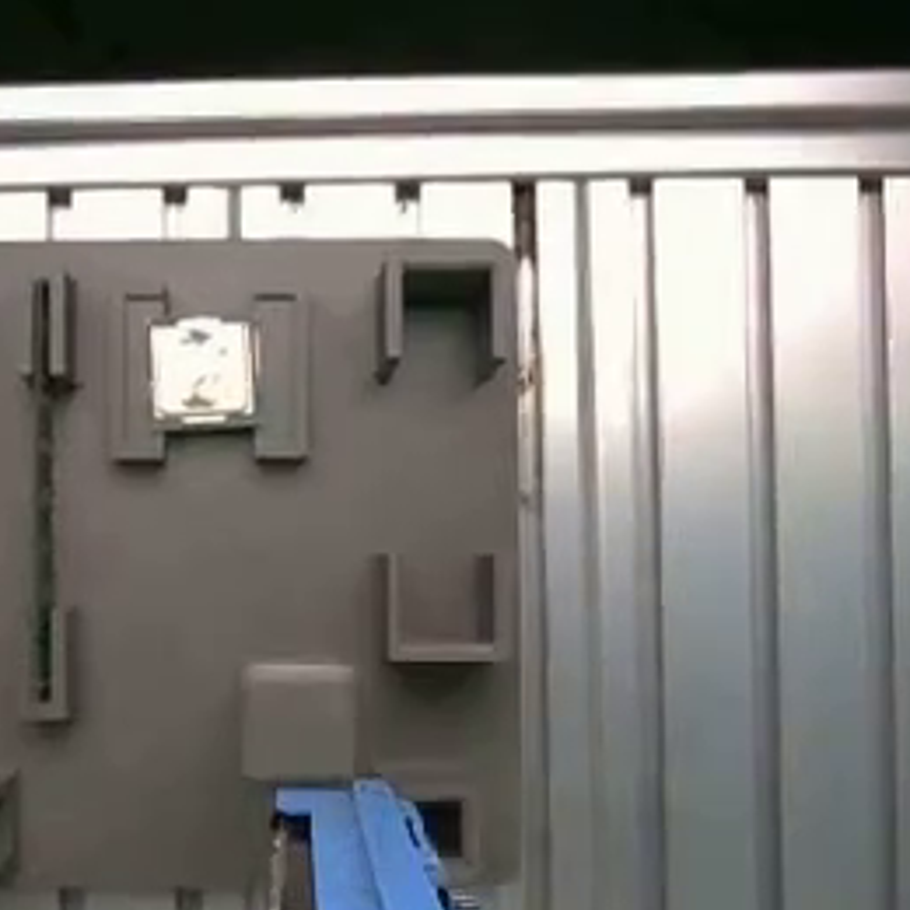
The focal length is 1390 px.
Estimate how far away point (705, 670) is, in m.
0.475
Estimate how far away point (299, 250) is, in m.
0.466
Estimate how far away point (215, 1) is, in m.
1.316
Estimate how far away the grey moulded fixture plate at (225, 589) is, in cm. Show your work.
Actual span ≈ 21.9 cm
Edges: (201, 239), (201, 890)
Apparent span = 890 - 239 = 651 px
Distance from the camera = focal length · actual span / apparent span = 1390 · 21.9 / 651 = 46.8 cm
